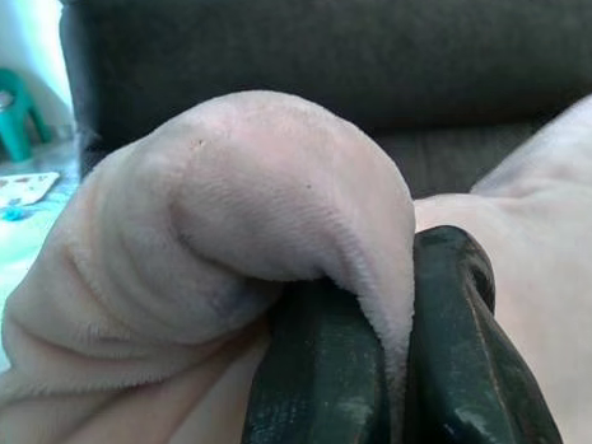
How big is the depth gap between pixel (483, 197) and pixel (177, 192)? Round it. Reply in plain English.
The front-to-back separation from pixel (177, 192) back to pixel (483, 197) is 7 cm.

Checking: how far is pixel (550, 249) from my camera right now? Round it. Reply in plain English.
From the viewpoint of this photo, pixel (550, 249) is 13 cm away.

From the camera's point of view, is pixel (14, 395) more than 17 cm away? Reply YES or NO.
NO

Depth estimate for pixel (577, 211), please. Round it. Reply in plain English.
Pixel (577, 211) lies at roughly 15 cm from the camera.

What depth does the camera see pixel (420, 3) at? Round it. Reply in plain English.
From where the picture was taken, pixel (420, 3) is about 58 cm away.

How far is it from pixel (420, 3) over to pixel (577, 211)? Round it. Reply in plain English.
A string stretched from pixel (420, 3) to pixel (577, 211) would measure 51 cm.

